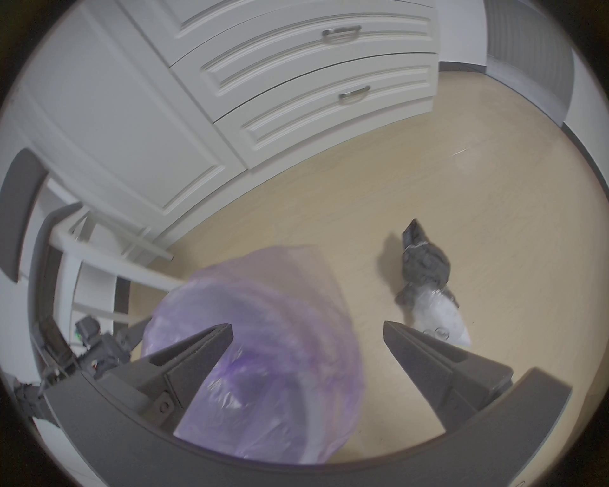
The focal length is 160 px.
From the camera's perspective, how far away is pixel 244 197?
1.872 feet

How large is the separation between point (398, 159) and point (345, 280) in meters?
0.394

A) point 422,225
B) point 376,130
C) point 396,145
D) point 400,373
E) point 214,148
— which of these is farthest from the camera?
point 376,130

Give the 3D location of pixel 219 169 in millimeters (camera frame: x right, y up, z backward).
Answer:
(-260, 230, -449)

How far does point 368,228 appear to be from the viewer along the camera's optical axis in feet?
1.218

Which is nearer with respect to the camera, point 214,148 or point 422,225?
point 422,225

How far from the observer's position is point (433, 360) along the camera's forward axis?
4.5cm

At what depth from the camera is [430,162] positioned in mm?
385

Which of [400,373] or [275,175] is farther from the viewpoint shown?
[275,175]

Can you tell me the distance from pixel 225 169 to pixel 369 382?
2.141 feet

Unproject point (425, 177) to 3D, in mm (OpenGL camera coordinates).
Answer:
(335, 183, -372)

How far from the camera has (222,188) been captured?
1.699ft

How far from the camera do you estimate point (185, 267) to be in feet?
1.751

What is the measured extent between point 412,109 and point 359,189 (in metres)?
0.460

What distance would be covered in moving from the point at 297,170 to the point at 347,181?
185 millimetres

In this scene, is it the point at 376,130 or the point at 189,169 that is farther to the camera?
the point at 376,130

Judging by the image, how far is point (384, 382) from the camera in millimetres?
234

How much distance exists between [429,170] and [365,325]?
1.471 feet

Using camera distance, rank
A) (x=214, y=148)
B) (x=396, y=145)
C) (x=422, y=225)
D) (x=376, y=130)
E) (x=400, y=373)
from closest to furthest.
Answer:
(x=400, y=373)
(x=422, y=225)
(x=214, y=148)
(x=396, y=145)
(x=376, y=130)

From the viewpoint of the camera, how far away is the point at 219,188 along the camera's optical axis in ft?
1.684

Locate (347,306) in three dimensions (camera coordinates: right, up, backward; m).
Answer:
(0.089, -0.129, -0.319)

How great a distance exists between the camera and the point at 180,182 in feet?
1.388
